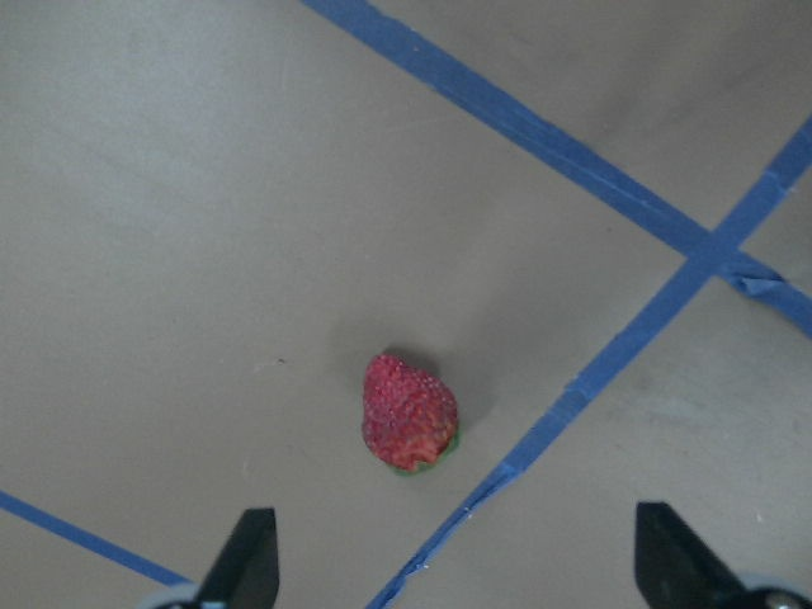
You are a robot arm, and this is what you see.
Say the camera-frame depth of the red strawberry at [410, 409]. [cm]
18.3
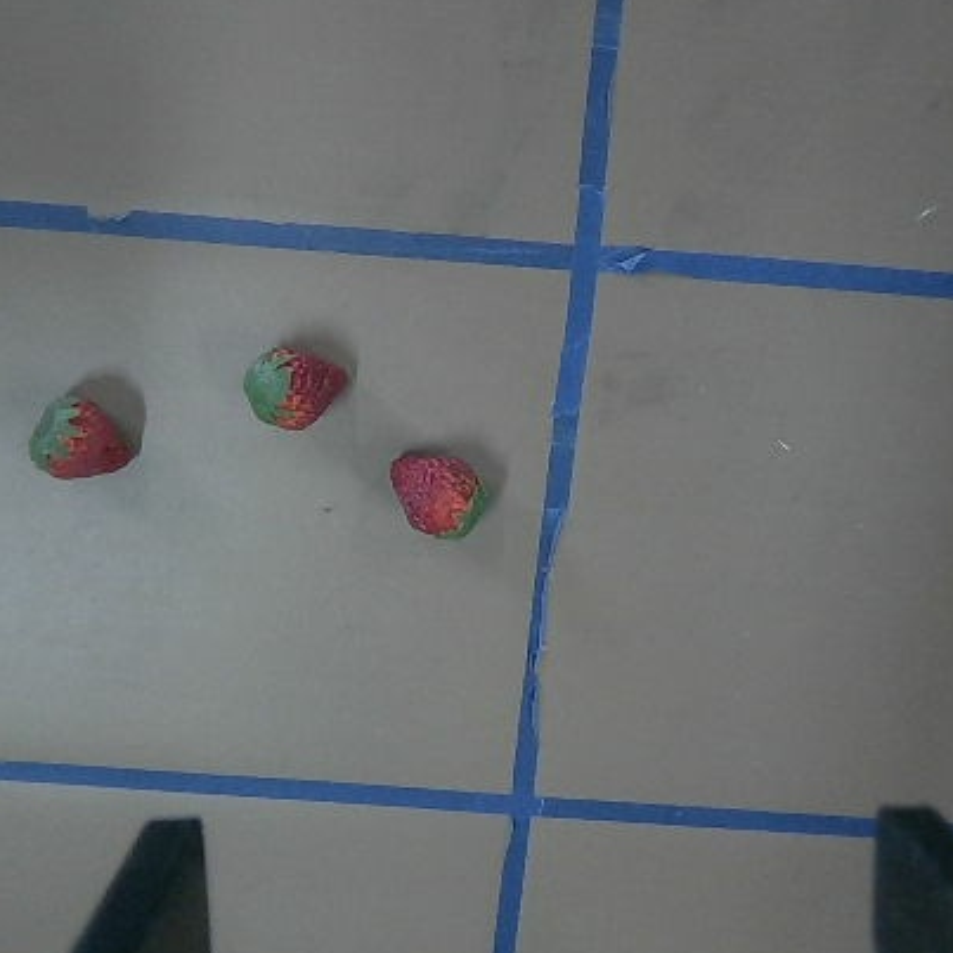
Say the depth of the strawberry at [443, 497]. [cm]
41.4
